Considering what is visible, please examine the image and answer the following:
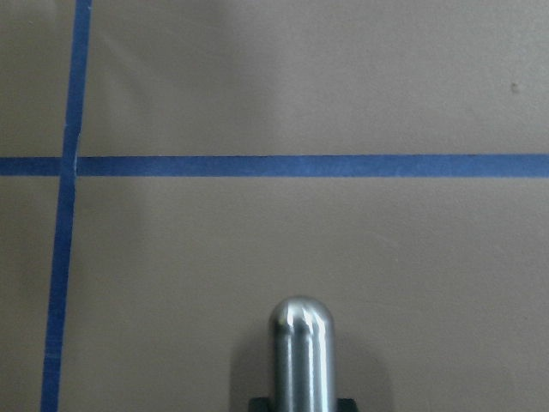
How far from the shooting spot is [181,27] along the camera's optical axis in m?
0.196

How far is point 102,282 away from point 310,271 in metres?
0.100

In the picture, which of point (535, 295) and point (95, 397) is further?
point (95, 397)

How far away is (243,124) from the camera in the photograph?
0.185 meters

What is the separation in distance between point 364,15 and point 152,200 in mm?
129

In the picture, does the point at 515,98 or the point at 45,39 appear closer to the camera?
the point at 515,98

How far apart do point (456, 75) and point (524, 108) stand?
0.099 feet

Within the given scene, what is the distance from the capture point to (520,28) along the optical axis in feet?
0.545

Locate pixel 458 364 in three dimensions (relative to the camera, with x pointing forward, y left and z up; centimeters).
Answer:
(15.8, -7.3, -6.2)

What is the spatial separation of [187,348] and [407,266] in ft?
0.338

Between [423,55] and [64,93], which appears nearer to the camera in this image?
[423,55]

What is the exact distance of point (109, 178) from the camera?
0.195m

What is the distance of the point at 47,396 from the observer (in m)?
0.190

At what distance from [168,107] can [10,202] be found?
0.317 feet

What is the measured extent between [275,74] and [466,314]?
13.2 centimetres

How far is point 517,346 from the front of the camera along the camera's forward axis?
0.155m

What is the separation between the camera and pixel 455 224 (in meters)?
0.164

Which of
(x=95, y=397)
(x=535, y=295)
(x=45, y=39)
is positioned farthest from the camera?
(x=45, y=39)

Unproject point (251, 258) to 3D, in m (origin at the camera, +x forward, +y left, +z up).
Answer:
(0.178, 0.010, -0.023)

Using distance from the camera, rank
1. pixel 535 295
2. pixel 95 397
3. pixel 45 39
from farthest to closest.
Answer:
pixel 45 39 → pixel 95 397 → pixel 535 295

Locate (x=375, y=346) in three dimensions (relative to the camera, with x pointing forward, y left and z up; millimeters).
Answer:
(165, -41, -57)

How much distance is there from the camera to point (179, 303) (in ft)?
0.598

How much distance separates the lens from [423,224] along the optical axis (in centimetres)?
16.6
